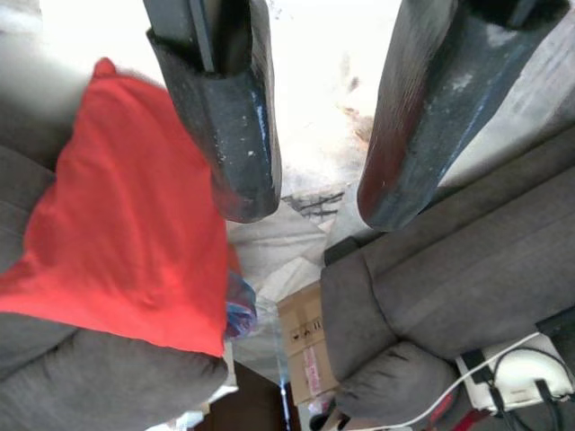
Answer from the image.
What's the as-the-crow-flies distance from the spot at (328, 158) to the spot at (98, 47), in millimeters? 611 mm
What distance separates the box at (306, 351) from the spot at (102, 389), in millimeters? 857 mm
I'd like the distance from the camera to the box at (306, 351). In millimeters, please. 1352 mm
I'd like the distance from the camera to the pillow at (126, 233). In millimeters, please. 529 mm
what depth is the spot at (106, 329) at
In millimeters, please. 497 mm
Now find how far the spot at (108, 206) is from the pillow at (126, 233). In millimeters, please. 53 mm
